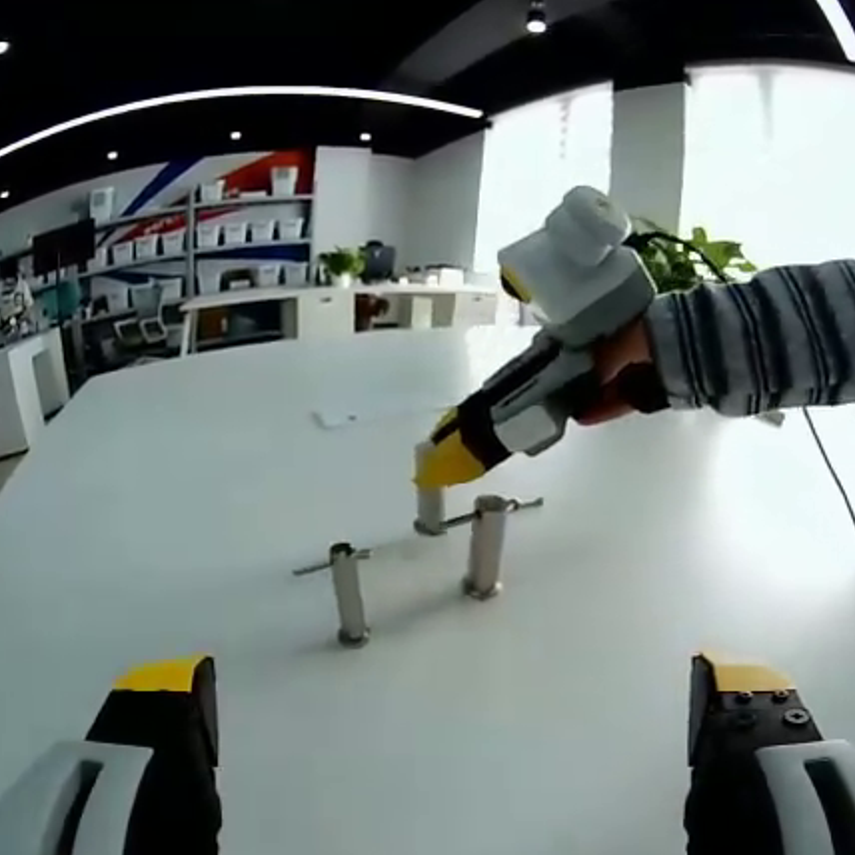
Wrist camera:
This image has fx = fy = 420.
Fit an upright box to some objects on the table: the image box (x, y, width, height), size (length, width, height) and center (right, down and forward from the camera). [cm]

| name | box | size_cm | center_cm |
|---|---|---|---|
| metal cylinder | [330, 541, 40, 106] | [1.7, 0.9, 6.3] | [-4.0, 8.7, 19.9] |

